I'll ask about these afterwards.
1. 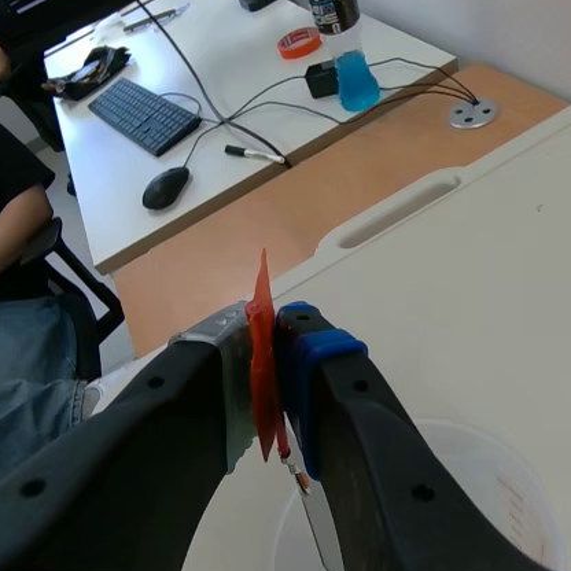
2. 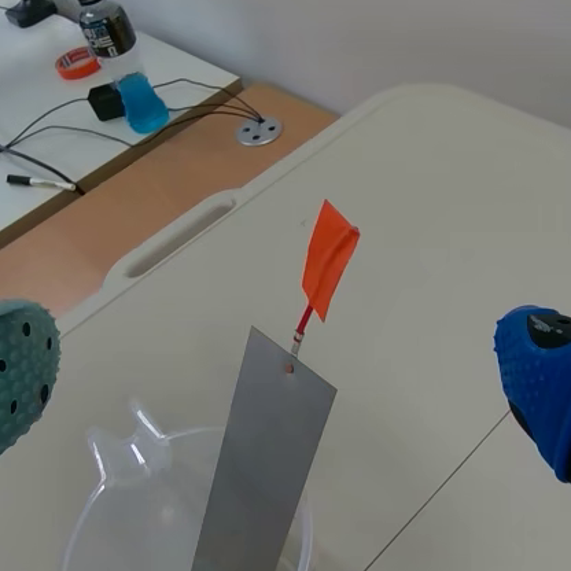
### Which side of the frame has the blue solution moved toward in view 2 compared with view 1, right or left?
left

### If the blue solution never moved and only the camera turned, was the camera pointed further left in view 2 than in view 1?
no

